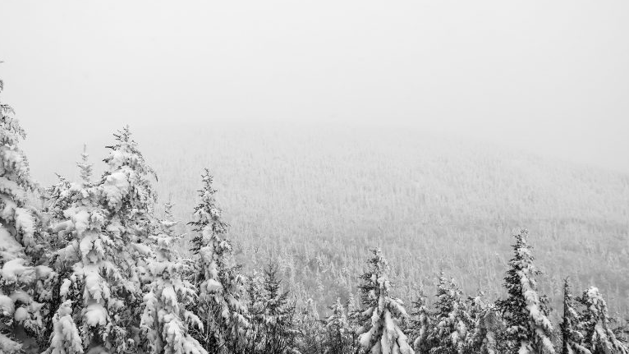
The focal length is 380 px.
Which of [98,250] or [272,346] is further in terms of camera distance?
[272,346]

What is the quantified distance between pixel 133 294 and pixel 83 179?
3459 millimetres

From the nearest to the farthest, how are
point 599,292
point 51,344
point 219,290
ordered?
point 51,344 < point 219,290 < point 599,292

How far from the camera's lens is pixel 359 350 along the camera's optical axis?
1948 cm

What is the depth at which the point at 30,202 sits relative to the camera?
9.89 metres

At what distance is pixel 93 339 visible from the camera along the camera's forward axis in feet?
31.6

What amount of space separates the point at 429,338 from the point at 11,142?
25330mm

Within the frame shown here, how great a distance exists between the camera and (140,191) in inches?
405

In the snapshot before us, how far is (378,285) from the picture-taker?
745 inches

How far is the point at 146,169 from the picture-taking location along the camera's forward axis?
1148 centimetres

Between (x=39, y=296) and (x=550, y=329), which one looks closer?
(x=39, y=296)

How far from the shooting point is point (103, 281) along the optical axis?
9.18 metres

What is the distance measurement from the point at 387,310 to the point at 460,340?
7.99 metres

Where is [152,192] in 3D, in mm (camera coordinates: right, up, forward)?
(-5097, -492, 11922)

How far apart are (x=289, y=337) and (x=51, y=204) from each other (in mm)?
15875

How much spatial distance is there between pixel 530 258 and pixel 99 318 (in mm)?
17973

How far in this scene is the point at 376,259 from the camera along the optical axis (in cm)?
1888

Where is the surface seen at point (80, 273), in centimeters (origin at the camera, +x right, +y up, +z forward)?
(-560, -231, 906)

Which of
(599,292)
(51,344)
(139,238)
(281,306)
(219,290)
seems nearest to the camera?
(51,344)

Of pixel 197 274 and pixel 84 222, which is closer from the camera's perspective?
pixel 84 222

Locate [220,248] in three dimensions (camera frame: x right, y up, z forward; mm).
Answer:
(-4025, -3059, 16237)

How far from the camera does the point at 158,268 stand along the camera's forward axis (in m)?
10.7

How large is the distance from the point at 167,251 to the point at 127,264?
1105 millimetres
